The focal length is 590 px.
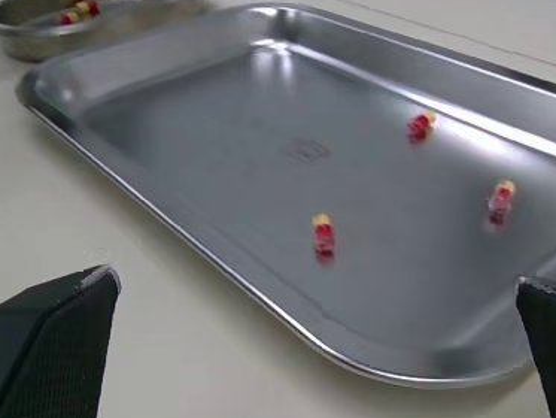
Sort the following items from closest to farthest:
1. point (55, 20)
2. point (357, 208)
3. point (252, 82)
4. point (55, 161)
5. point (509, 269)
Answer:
1. point (509, 269)
2. point (357, 208)
3. point (55, 161)
4. point (252, 82)
5. point (55, 20)

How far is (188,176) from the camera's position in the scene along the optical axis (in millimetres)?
288

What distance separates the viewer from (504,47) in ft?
1.351

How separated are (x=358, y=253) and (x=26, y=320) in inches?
6.97

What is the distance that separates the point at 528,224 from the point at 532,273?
0.032 m

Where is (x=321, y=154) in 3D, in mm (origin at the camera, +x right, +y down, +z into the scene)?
(22, -27, 303)

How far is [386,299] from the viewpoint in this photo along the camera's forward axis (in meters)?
0.214

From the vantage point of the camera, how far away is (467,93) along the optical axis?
333 mm

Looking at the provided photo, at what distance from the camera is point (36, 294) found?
8.1 cm

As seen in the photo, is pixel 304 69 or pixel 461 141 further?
pixel 304 69

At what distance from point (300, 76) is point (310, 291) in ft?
0.659

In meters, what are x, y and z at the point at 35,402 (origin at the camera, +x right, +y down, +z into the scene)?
(-0.028, 0.022, 0.066)

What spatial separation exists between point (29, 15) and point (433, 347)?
1.369 ft

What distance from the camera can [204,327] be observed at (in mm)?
203

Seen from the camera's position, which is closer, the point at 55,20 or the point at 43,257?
the point at 43,257

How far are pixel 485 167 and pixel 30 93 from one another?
24.0cm

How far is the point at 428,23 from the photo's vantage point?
45.6 cm

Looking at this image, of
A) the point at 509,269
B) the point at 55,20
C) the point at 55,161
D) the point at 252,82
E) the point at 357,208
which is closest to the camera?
the point at 509,269

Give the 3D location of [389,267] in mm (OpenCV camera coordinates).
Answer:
(44, 23, 229)

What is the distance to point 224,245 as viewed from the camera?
0.211 meters

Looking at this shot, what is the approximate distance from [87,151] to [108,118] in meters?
0.073

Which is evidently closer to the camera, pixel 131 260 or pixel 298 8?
pixel 131 260

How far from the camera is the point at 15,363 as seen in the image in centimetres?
6.4
